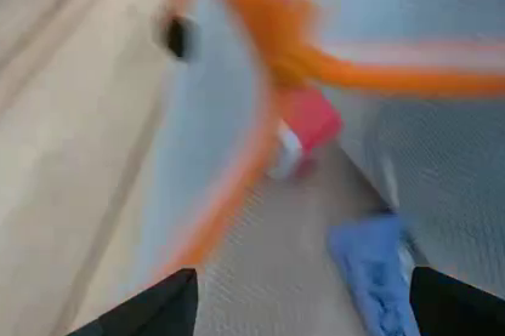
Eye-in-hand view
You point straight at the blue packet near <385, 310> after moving 5.0 centimeters to the right and 5.9 centimeters down.
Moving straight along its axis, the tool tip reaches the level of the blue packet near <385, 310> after 7.3 centimeters.
